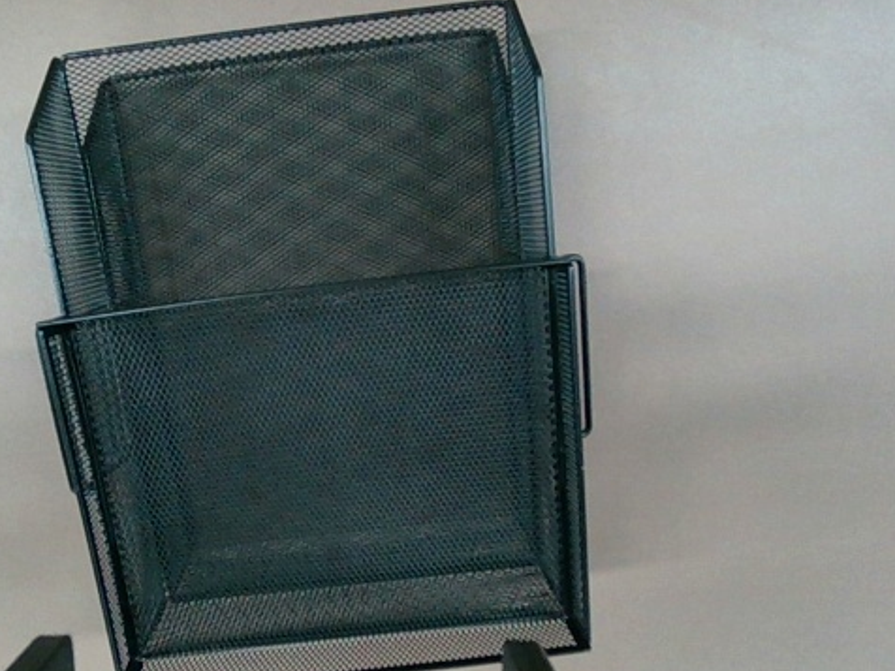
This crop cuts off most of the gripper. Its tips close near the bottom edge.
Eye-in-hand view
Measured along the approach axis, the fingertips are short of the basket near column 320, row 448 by 33.5 cm.
